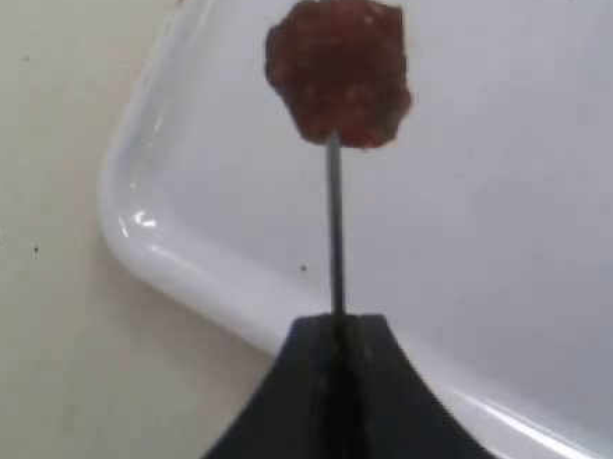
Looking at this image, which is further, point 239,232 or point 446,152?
point 239,232

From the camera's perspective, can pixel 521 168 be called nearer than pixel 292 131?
Yes

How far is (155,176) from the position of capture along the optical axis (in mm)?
223

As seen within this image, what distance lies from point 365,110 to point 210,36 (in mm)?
137

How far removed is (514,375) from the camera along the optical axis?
173 millimetres

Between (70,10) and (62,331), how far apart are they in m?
0.115

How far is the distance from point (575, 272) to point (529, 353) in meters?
0.023

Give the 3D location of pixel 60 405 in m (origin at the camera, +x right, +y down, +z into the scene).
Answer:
(-0.079, 0.056, 0.229)

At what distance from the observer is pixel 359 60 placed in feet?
0.318

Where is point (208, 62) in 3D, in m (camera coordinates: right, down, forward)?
(-0.032, -0.054, 0.221)

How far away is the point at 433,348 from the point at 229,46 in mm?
113

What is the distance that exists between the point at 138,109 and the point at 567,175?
0.442 feet

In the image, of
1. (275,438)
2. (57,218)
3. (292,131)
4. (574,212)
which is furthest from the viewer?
(57,218)

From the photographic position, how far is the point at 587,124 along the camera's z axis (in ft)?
0.564

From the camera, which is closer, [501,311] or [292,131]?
[501,311]

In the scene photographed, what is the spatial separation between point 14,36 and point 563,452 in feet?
0.761

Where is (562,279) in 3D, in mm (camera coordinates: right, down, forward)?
(63, 12, 171)

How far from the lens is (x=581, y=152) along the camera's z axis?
0.172 m

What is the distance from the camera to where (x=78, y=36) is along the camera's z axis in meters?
0.247

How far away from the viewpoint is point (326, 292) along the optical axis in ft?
0.642

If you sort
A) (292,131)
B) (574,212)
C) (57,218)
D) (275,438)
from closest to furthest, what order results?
1. (275,438)
2. (574,212)
3. (292,131)
4. (57,218)

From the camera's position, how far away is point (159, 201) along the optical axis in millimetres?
222

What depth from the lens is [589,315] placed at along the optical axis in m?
0.167
